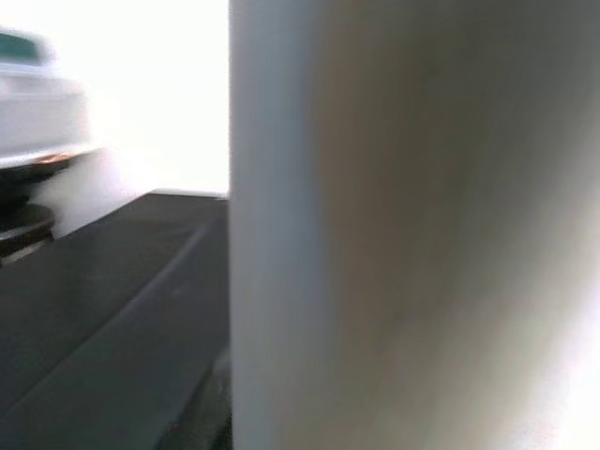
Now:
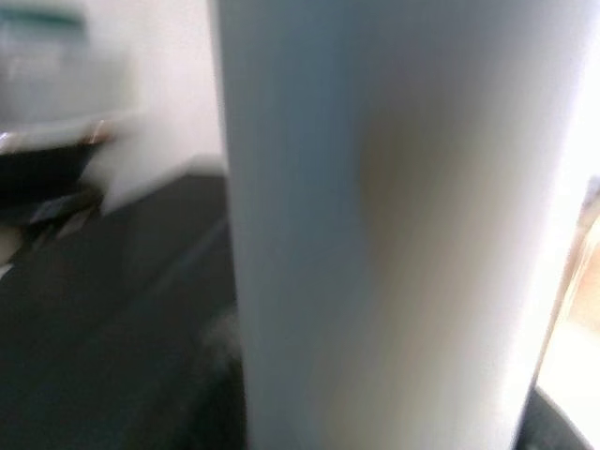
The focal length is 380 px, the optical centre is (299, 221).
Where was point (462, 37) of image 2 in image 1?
out of view
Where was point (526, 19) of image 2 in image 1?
out of view
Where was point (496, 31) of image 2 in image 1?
out of view
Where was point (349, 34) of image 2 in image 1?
out of view
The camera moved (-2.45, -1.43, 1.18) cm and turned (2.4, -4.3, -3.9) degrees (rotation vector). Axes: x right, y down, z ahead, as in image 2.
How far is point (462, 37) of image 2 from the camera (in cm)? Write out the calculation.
Same point in image 1: out of view, so can't triangulate
Estimated depth ≈ 4.0 cm
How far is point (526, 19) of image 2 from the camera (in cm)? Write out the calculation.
Same point in image 1: out of view, so can't triangulate
Estimated depth ≈ 3.9 cm
